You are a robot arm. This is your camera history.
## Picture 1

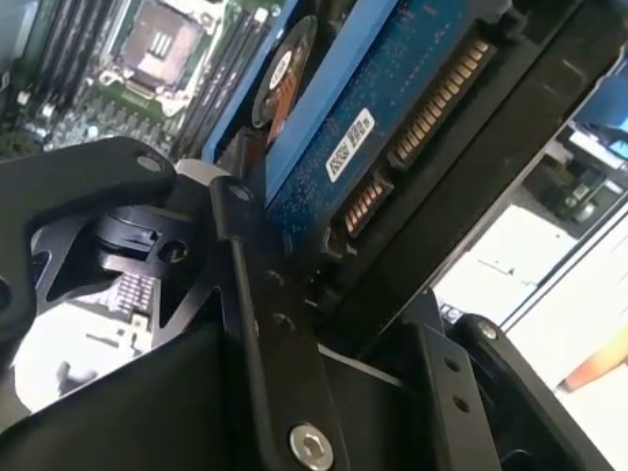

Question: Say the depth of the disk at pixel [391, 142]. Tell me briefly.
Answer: Somewhere near 10.0 cm.

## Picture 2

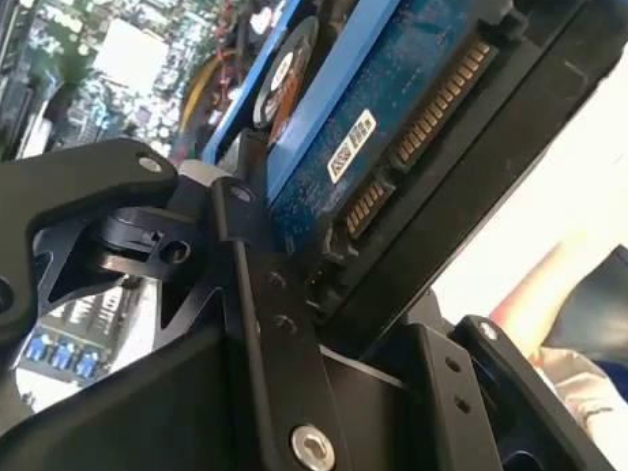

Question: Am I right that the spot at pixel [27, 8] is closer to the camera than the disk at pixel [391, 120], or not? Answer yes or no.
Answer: no

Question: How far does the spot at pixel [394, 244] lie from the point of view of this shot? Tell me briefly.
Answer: Roughly 10.2 cm from the viewpoint.

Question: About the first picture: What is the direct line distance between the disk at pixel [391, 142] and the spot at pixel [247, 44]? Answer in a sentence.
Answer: My estimate is 35.5 cm.

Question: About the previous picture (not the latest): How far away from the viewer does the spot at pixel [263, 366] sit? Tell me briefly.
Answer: 7.4 cm or so.

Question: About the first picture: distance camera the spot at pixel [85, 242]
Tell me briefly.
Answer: 9.8 cm from the camera.

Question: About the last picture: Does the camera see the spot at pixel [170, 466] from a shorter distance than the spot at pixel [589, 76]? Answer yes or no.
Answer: yes

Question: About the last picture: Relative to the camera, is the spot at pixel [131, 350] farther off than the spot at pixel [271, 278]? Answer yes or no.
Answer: yes

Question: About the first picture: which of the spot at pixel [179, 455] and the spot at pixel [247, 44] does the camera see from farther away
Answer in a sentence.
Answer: The spot at pixel [247, 44] is the more distant one.

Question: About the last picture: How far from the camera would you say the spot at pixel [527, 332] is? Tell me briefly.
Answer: Approximately 84.1 cm.

